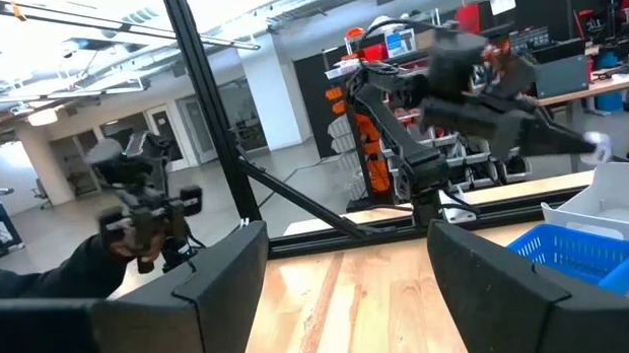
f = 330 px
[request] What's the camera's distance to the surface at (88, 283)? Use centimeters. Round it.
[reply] 46 cm
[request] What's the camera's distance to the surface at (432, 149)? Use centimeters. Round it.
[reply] 60 cm
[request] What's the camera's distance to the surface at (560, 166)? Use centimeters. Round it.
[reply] 266 cm
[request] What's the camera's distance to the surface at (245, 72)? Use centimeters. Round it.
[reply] 499 cm
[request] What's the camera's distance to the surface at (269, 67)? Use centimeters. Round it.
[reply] 495 cm
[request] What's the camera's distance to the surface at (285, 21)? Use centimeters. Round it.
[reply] 477 cm
